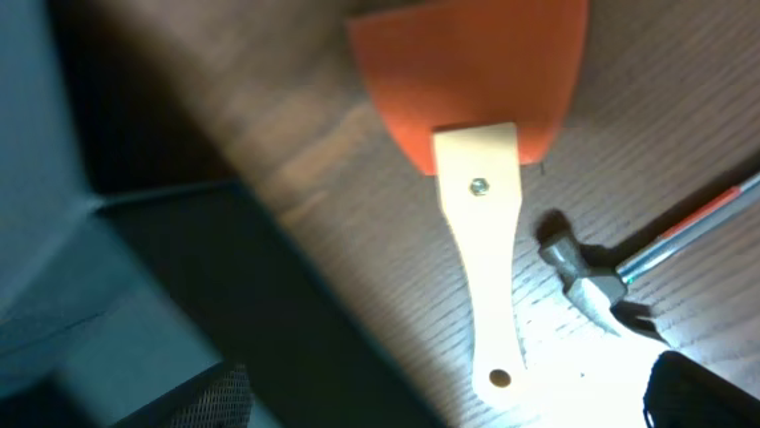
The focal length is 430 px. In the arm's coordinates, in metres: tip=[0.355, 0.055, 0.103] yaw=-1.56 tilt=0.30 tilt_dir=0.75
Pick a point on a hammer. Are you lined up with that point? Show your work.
Hammer: at (598, 285)
Where the gripper would land: (467, 272)
Offset right in the image ≈ 0.057 m
Offset up in the image ≈ -0.007 m
Image right, in the arm's axes = (cos(yaw), sin(yaw)) = (cos(-1.56), sin(-1.56)) = (0.011, -1.000)
Image up, in the arm's axes = (-sin(yaw), cos(yaw)) = (1.000, 0.011)
Move = offset right × image right + offset up × image up = 0.057 × (0.011, -1.000) + (-0.007) × (1.000, 0.011) = (-0.006, -0.057) m
New position = tip + move = (0.355, 0.055) + (-0.006, -0.057) = (0.349, -0.002) m
Length of the move = √((-0.006)² + (-0.057)²) = 0.057 m
Lined up (within 0.02 m)? 0.057 ≥ 0.02, so no
